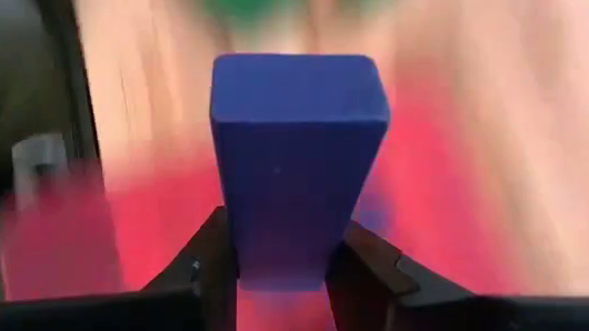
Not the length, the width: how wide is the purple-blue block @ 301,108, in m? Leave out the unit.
0.025

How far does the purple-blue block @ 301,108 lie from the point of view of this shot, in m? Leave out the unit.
0.053

